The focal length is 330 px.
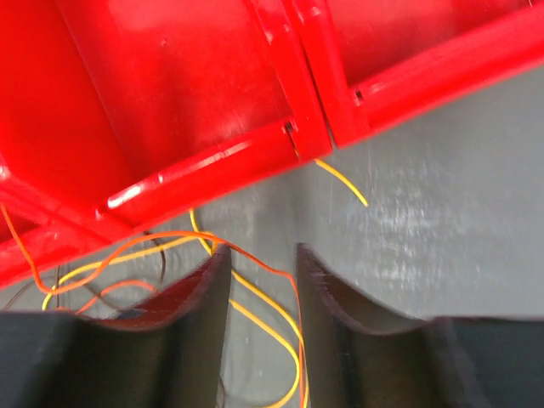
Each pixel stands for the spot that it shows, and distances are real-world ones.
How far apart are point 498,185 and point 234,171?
13.7cm

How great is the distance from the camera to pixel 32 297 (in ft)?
0.725

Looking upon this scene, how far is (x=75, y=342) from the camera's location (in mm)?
32

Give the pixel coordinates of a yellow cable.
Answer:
[272, 302]

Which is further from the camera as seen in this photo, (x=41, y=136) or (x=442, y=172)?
(x=442, y=172)

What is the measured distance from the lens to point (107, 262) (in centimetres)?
20.9

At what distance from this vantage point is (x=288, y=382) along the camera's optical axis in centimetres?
20.6

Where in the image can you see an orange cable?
(171, 234)

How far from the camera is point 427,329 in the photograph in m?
0.033

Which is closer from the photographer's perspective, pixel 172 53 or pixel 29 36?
pixel 29 36

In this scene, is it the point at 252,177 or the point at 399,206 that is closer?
the point at 252,177

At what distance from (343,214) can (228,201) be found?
66 mm

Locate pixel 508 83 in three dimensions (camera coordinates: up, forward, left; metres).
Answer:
(0.061, 0.164, -0.118)

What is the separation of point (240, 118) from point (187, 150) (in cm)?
3.5

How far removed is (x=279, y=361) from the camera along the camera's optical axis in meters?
0.204

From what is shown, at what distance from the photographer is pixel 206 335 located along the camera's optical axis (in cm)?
7.9

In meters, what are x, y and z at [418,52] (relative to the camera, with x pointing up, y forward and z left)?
(0.077, 0.165, -0.074)

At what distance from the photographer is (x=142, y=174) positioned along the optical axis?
19.4cm

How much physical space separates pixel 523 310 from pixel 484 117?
107 millimetres
